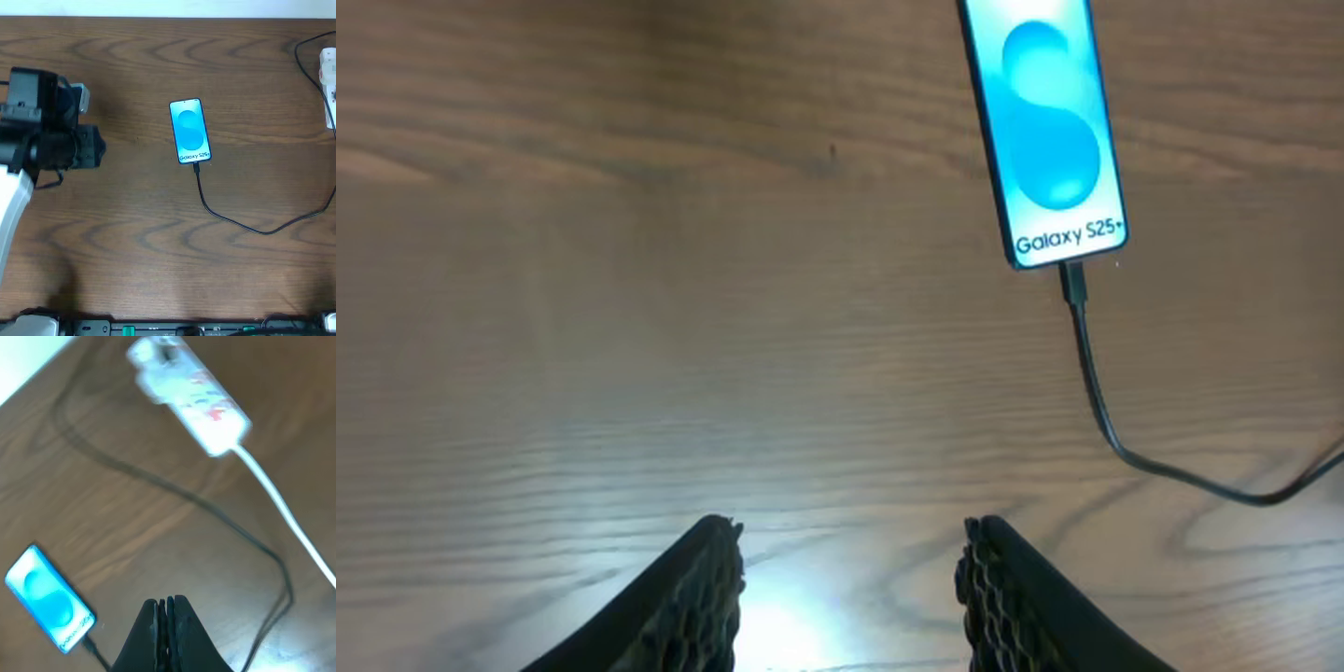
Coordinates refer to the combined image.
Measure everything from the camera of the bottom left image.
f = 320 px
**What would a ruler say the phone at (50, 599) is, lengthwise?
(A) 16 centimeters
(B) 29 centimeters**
A

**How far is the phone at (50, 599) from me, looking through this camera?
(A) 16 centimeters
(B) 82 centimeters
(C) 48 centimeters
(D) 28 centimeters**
C

